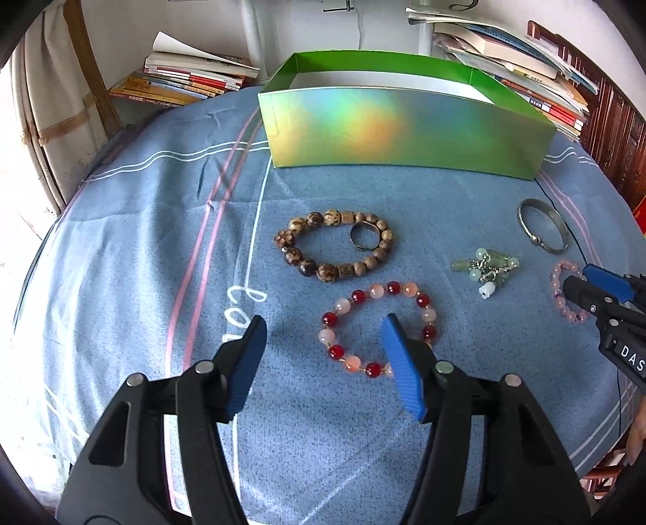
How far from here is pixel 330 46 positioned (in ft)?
1.318

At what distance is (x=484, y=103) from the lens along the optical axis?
134 mm

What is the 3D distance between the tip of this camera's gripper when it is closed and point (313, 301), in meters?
0.012

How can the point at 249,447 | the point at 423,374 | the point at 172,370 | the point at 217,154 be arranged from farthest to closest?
1. the point at 217,154
2. the point at 172,370
3. the point at 249,447
4. the point at 423,374

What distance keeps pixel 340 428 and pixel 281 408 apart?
3.0 centimetres

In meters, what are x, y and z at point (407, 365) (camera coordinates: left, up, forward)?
(-0.029, -0.038, 0.076)

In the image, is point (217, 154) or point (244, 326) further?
point (217, 154)

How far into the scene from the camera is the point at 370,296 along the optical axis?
136 millimetres

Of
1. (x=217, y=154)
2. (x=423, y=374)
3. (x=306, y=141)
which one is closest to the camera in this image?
(x=423, y=374)

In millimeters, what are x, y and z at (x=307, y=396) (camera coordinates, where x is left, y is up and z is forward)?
(8, -68, 107)

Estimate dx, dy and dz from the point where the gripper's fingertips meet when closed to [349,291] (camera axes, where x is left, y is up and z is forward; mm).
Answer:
(-16, 15, 8)

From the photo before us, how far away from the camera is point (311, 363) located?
11.7 cm

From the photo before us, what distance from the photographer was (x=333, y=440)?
0.092 m

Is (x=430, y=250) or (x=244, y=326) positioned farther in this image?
(x=430, y=250)

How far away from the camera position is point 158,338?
0.408ft

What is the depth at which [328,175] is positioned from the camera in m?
0.199

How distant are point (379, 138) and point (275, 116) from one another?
0.083 metres

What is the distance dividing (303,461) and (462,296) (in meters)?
0.125

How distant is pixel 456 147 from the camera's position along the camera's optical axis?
175 mm

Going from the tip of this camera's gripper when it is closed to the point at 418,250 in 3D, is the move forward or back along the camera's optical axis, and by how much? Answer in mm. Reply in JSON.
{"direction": "forward", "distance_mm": 20}

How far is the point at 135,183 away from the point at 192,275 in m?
0.196

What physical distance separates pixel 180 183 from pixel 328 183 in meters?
0.152

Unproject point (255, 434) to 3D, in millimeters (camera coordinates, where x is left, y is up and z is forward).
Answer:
(33, -87, 95)

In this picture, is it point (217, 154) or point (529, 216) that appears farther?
point (217, 154)

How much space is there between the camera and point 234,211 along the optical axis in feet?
0.597

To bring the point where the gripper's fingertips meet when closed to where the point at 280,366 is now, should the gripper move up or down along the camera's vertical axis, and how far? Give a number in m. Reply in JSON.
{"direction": "down", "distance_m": 0.021}

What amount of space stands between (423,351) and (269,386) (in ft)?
0.251
